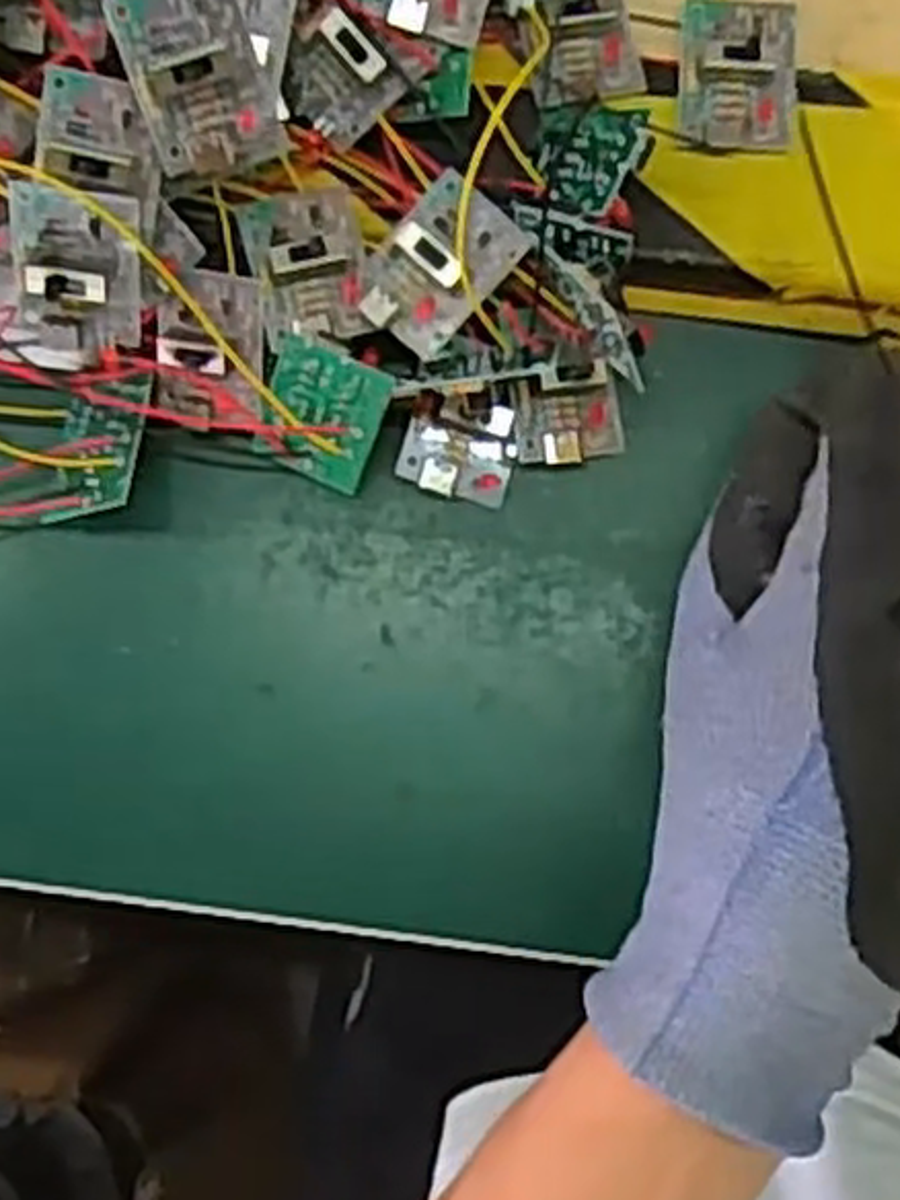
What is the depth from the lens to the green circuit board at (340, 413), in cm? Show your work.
Edges: (342, 348), (297, 472)
Real size across the line of sight ≈ 3.0 cm
Apparent size = √((342 - 297)² + (472 - 348)²) = 132 px
Focal length ≈ 1470 px
Depth = focal length · real size / apparent size = 1470 · 3.0 / 132 = 33.4 cm
